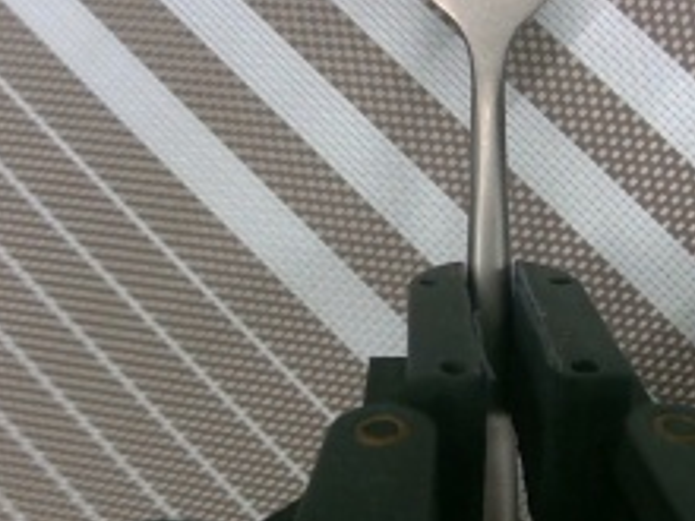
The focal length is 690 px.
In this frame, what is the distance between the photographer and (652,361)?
0.124 m

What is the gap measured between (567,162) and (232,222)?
0.069 meters

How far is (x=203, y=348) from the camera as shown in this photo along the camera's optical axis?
0.147m

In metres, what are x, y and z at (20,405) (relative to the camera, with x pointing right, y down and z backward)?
(-0.071, 0.032, -0.159)

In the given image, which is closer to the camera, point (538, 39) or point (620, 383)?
point (620, 383)

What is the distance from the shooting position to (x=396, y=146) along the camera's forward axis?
13.6cm

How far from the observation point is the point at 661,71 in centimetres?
12.3

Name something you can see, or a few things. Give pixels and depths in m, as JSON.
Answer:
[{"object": "fork", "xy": [488, 131], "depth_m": 0.100}]

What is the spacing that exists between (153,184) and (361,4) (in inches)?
2.24

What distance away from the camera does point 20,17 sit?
0.157 metres

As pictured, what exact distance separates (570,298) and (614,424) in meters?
0.022

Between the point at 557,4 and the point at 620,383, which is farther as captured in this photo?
the point at 557,4

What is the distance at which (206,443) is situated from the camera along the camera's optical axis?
0.484 ft

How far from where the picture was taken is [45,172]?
0.156 metres

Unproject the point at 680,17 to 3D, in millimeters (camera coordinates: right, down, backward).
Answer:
(62, -46, -122)

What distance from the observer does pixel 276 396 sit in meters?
0.143

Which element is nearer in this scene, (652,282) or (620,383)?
(620,383)
